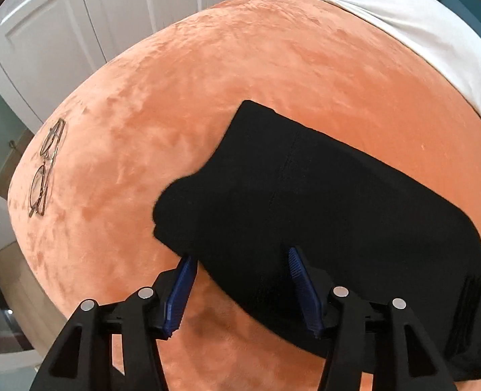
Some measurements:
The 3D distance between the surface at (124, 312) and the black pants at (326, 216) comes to 6.3 inches.
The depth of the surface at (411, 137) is 9.5 inches.
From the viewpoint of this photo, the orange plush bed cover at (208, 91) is 9.1 inches away.
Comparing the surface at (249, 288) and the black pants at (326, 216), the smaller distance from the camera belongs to the surface at (249, 288).
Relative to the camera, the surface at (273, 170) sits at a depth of 7.1 inches.
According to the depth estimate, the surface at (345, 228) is 6.4 inches from the camera.
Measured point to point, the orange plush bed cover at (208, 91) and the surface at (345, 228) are 8.4 inches apart.
